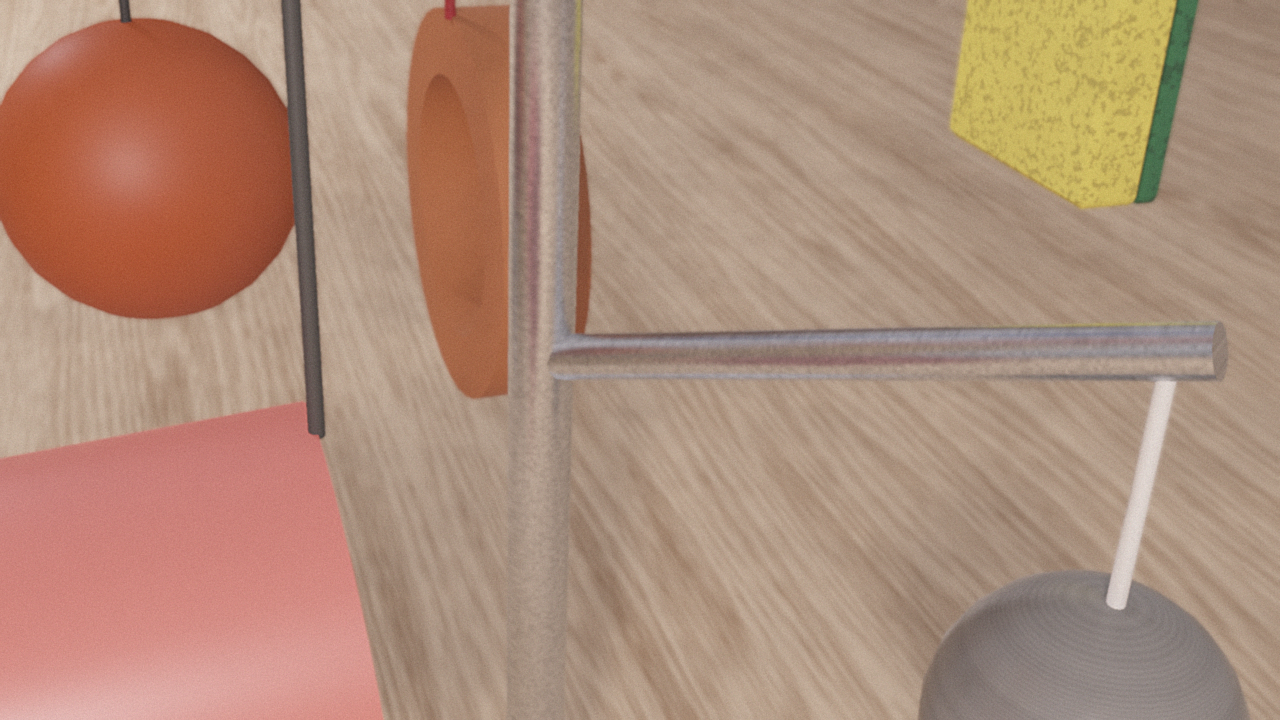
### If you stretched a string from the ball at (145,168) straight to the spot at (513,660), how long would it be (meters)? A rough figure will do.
About 0.16m

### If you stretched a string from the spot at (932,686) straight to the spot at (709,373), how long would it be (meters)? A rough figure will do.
About 0.08m

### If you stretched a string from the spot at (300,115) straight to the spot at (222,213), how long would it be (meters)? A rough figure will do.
About 0.10m

